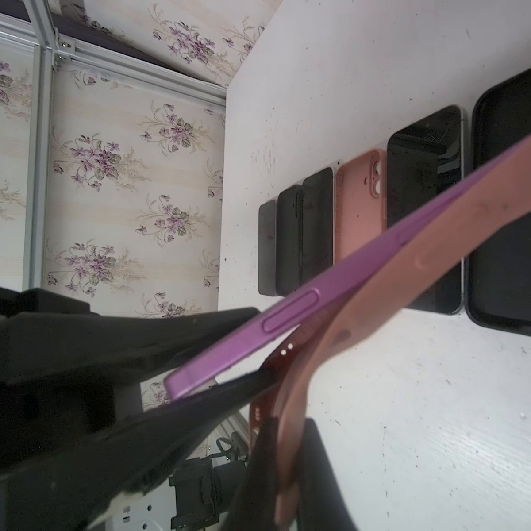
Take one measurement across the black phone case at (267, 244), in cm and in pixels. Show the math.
Actual size ≈ 14.6 cm
Opposite edges: (267, 202), (267, 294)
Apparent size = 294 − 202 = 92 px
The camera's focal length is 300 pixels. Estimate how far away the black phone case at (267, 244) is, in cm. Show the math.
Distance from the camera = focal length × actual size / apparent size = 300 × 14.6 / 92 = 47.6 cm
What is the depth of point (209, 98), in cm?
79.3
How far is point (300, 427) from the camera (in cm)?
7.6
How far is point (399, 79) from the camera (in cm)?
27.9
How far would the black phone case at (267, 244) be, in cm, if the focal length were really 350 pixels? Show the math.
Distance from the camera = focal length × actual size / apparent size = 350 × 14.6 / 92 = 55.5 cm
